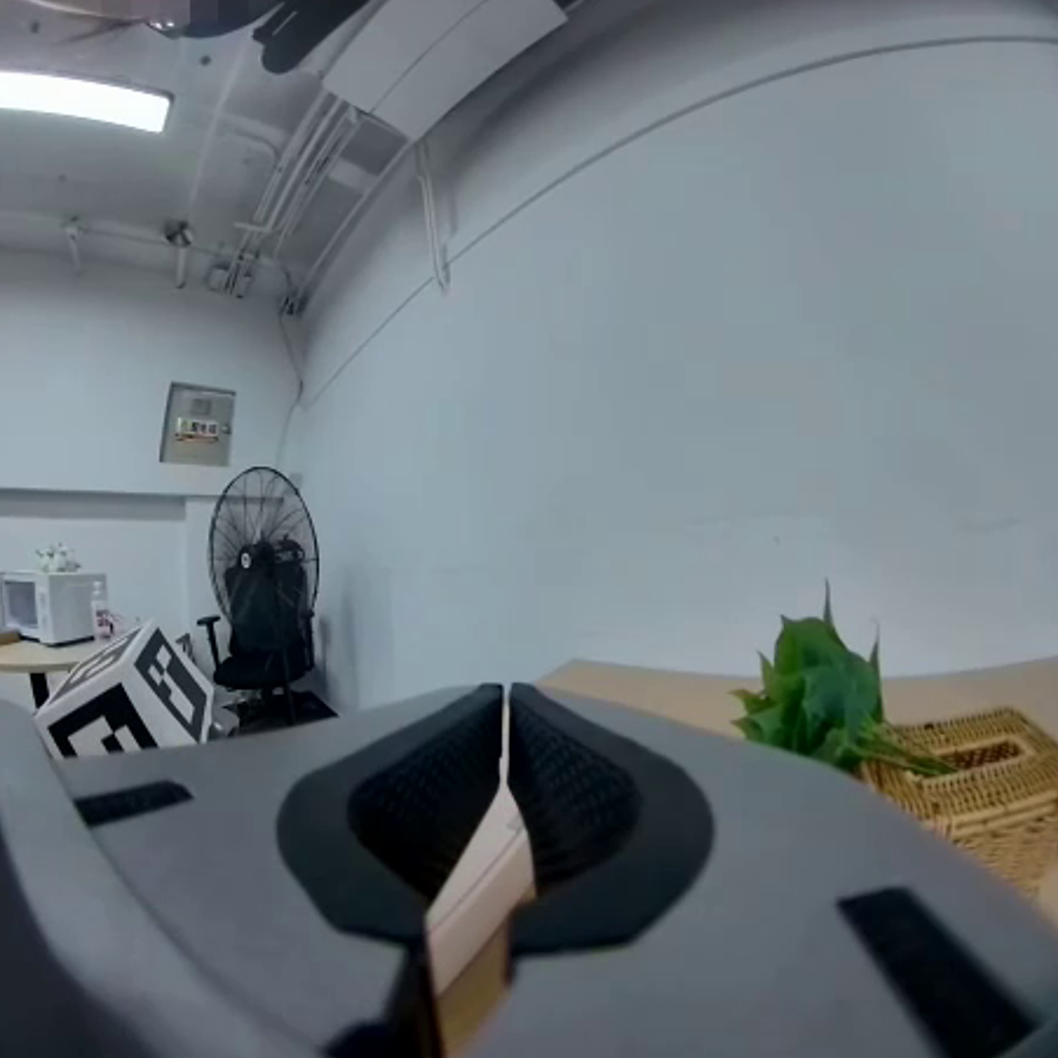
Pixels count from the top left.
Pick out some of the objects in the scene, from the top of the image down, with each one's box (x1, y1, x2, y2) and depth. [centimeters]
- black standing fan: [199, 467, 319, 725], 131.7 cm
- black office chair: [197, 540, 314, 725], 137.3 cm

